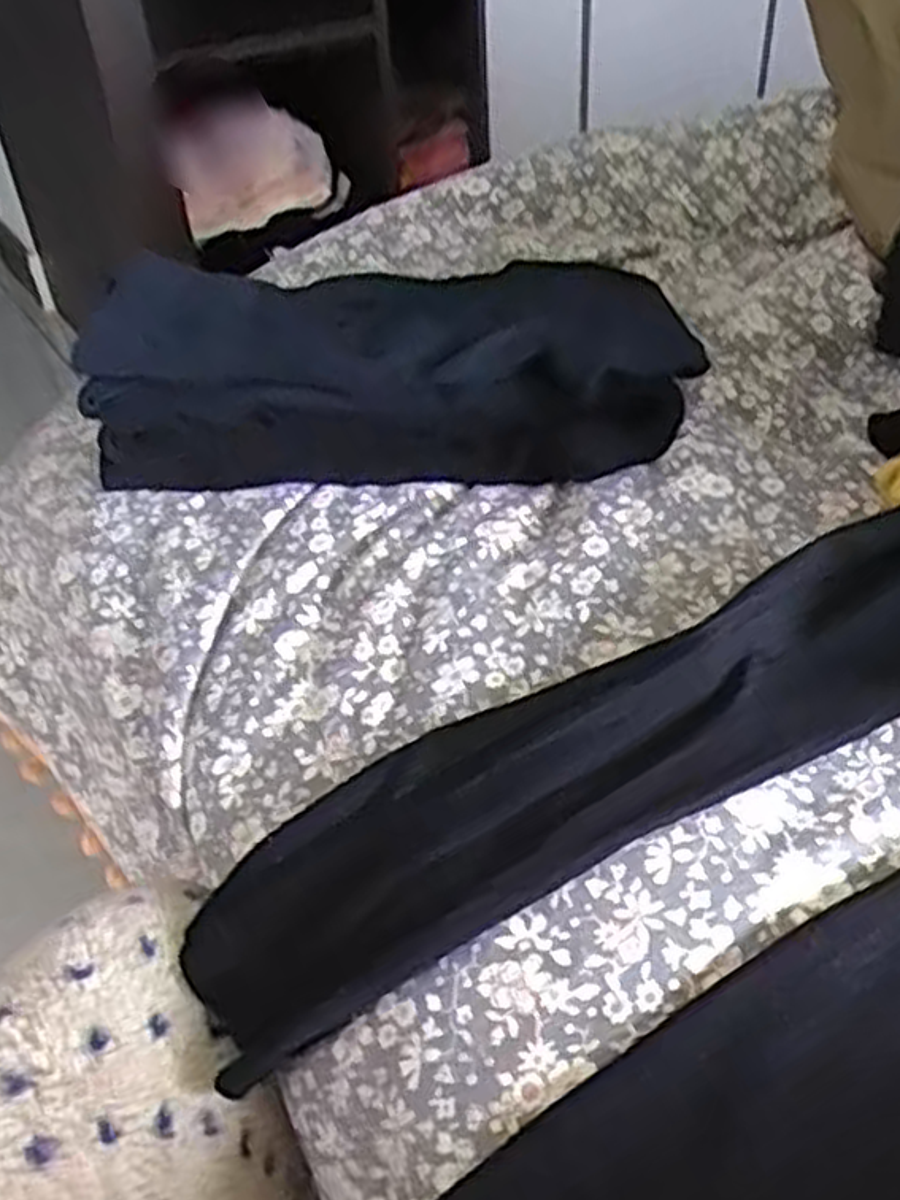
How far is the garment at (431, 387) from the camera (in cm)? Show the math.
Endpoints: (74, 371), (706, 371)
True size ≈ 32.3 cm
Size in the image = 706 − 74 = 632 px
Focal length ≈ 1100 px
Distance from the camera = focal length × true size / size in the image = 1100 × 32.3 / 632 = 56.2 cm
